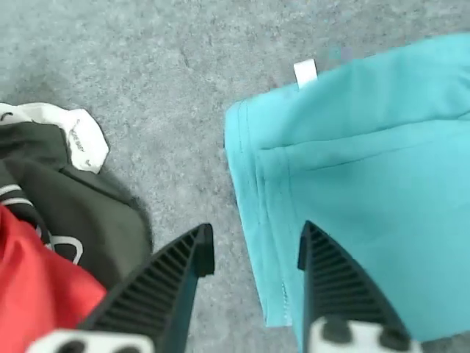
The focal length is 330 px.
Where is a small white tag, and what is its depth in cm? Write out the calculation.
Location: (305, 72)
Edge pixels: (295, 76), (316, 69)
Apparent size = sqrt((316 - 295)**2 + (76 - 69)**2) = 22 px
Actual size ~ 1.5 cm
Depth = focal length * actual size / apparent size = 330 * 1.5 / 22 = 22.5 cm
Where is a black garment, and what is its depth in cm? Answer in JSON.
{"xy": [66, 198], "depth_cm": 22.9}
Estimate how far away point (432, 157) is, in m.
0.208
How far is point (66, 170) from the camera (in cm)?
24.3
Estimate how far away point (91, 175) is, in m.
0.246
